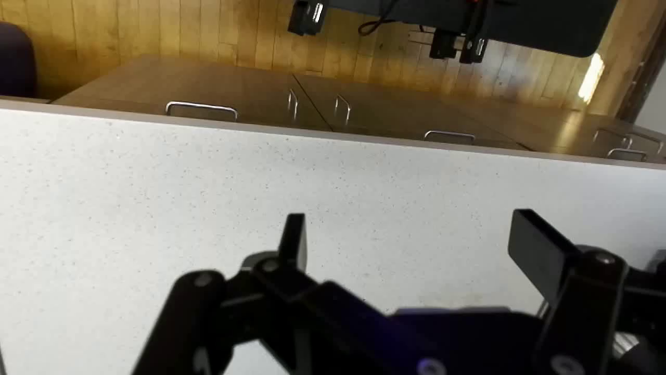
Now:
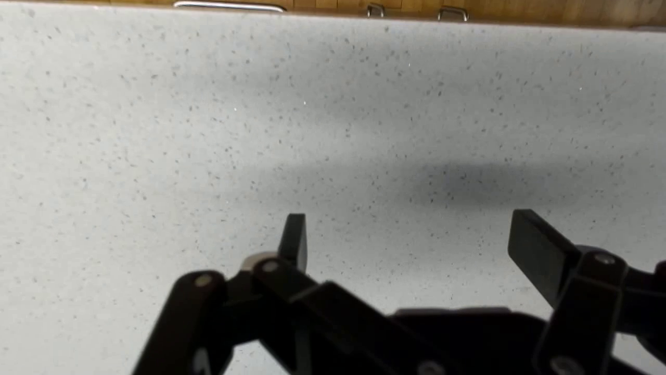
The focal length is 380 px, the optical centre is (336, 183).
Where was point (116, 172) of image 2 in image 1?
[138, 201]
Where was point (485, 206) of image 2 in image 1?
[341, 226]
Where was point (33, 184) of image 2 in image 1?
[88, 207]
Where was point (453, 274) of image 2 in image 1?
[325, 264]
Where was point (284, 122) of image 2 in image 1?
[233, 180]
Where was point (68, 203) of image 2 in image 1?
[106, 218]
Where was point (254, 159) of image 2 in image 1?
[216, 197]
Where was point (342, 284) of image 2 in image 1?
hidden
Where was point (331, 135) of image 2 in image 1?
[258, 187]
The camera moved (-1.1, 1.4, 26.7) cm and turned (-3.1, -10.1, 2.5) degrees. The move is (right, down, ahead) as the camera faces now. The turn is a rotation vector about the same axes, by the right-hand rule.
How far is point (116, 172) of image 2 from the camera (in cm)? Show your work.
Same point in image 1: (138, 201)
Lens distortion: small
Without the rotation = (138, 201) rotated by (3.1, 10.1, -2.5) degrees = (217, 186)
Disparity in x = 217 − 116 = 101 px
Pixels from centre = 217 − 336 = -119 px
Depth = (focal length × move right − pixels from centre × move ahead) ÷ disparity = (380 × (-1.1) − (-119) × 26.7) ÷ 101 = (-418 − (-3177.3)) ÷ 101 = 2759.3 ÷ 101 = 27.3 cm
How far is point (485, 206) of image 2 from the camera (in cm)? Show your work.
Same point in image 1: (341, 226)
Lens distortion: small
Without the rotation = (341, 226) rotated by (3.1, 10.1, -2.5) degrees = (410, 204)
Disparity in x = 410 − 485 = -75 px
Pixels from centre = 410 − 336 = 74 px
Depth = (focal length × move right − pixels from centre × move ahead) ÷ disparity = (380 × (-1.1) − 74 × 26.7) ÷ (-75) = (-418 − 1975.8) ÷ (-75) = -2393.8 ÷ (-75) = 31.9 cm
